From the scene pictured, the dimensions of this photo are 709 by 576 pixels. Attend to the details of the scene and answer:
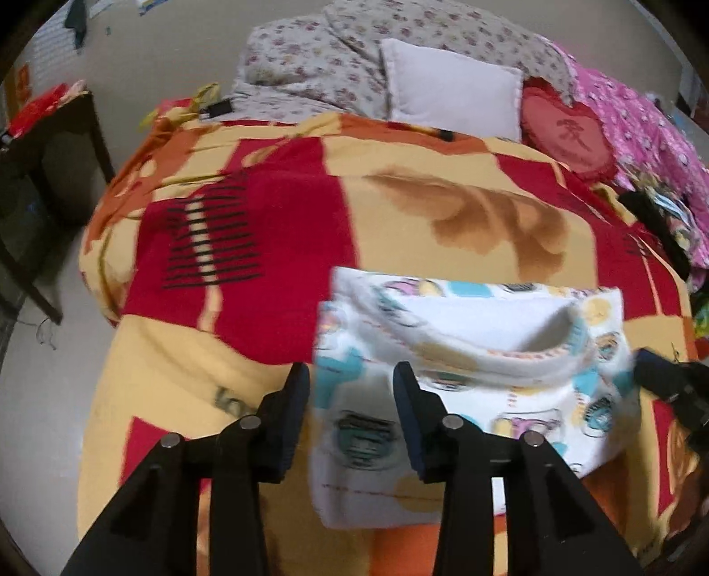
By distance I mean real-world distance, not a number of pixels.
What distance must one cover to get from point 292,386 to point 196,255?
163 millimetres

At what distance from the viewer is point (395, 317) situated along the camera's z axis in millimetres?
156

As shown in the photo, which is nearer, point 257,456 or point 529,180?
point 257,456

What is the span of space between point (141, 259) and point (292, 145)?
210 millimetres

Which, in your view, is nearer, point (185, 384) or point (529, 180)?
point (185, 384)

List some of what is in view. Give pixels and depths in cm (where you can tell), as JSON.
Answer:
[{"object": "floral quilt", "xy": [354, 64], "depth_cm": 55.2}, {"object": "dark table", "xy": [36, 163]}, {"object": "red heart cushion", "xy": [574, 131]}, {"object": "white pillow", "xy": [448, 96], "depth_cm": 51.9}]

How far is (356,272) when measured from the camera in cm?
16.7

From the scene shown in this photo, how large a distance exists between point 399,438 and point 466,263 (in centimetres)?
13.4

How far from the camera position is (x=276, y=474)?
6.6cm

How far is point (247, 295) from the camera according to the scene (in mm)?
203

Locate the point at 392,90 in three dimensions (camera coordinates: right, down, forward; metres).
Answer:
(0.093, -0.482, 0.539)

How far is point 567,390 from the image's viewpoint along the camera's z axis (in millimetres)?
142

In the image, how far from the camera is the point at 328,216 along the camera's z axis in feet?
0.653

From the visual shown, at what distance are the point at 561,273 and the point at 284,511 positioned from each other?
0.285m

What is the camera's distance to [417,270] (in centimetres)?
19.3

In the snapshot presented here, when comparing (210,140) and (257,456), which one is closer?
(257,456)

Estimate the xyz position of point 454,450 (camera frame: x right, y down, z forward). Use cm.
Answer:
(2.9, 4.7, 6.6)

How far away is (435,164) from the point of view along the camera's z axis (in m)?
0.316
